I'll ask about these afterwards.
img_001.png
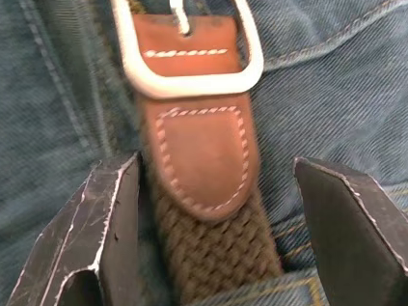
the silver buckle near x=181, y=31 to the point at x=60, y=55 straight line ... 37mm
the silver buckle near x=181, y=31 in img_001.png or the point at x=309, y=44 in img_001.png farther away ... the point at x=309, y=44 in img_001.png
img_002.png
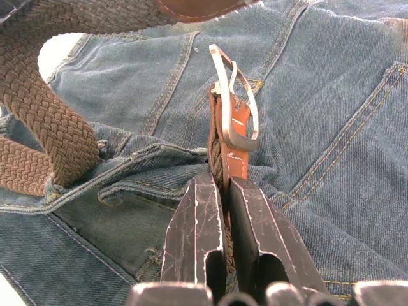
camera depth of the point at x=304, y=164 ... 167mm
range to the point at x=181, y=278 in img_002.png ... 54mm
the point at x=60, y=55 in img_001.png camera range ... 109mm
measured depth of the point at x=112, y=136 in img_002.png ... 201mm
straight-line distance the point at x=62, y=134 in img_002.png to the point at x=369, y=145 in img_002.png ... 189mm
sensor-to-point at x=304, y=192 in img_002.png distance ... 156mm
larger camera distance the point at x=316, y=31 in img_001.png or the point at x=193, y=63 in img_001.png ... the point at x=316, y=31 in img_001.png
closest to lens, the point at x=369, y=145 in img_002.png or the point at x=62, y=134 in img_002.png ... the point at x=62, y=134 in img_002.png
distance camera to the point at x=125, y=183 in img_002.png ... 138mm
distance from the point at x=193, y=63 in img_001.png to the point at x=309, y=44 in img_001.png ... 47mm
